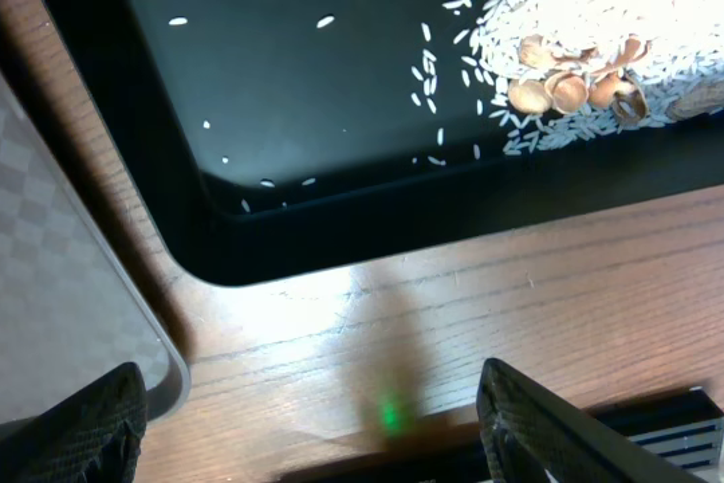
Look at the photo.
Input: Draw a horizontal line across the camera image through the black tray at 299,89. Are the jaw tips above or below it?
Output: below
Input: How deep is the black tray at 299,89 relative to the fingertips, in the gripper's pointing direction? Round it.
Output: 11 centimeters
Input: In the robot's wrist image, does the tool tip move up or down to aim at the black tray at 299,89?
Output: up
